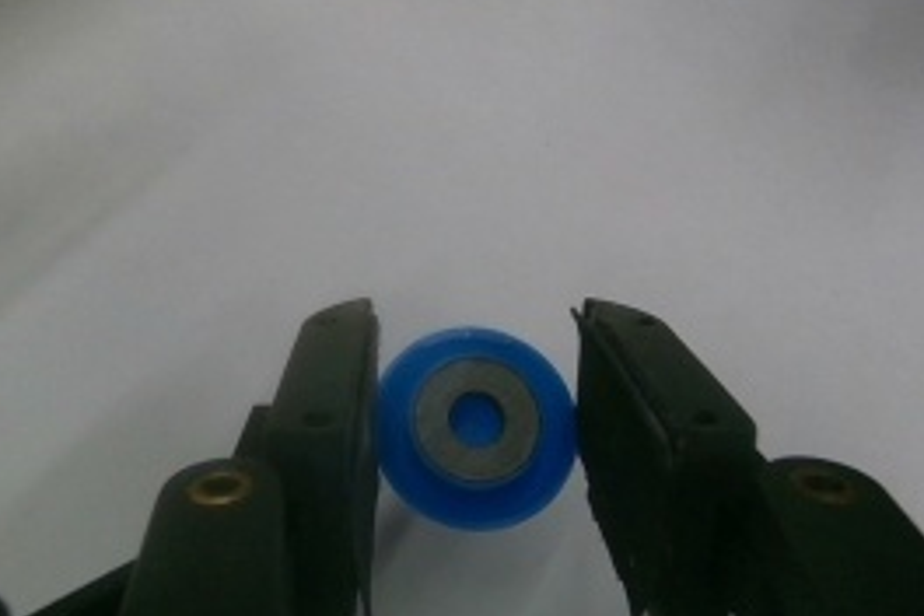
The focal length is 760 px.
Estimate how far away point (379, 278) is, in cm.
15.7
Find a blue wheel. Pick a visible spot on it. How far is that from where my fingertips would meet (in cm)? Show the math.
Where the fingertips would meet: pixel (471, 365), depth: about 11.4 cm
Blue wheel: pixel (474, 397), depth: about 9.3 cm
Forward = object depth - fingertip depth = 9.3 - 11.4 = -2.1 cm
Right of the fingertips: about -0.1 cm
Down from the fingertips: about 0.3 cm
Straight-line distance = sqrt(forward^2 + right^2 + down^2) = sqrt((-2.1)^2 + (-0.1)^2 + 0.3^2) = 2.1 cm
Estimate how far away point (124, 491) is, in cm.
12.7
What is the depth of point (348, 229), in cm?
16.2
